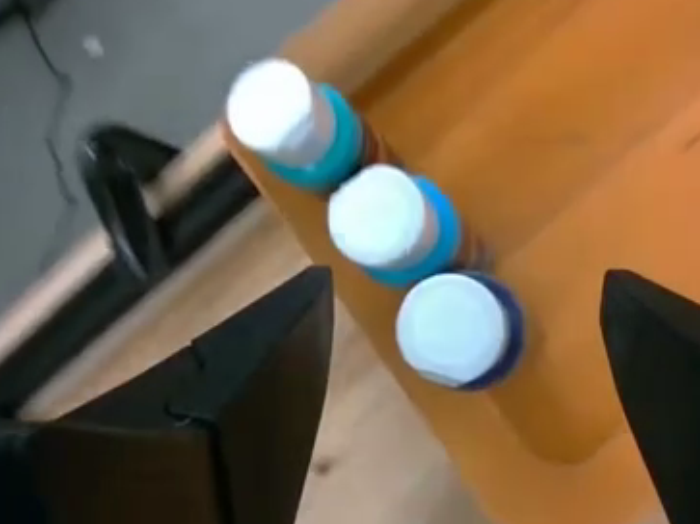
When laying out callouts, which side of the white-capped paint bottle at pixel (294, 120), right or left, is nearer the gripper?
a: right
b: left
a
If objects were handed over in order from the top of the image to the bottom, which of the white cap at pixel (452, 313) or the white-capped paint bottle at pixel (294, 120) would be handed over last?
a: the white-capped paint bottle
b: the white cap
b
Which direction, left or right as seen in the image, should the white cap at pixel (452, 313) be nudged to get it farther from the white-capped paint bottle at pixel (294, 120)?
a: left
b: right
b
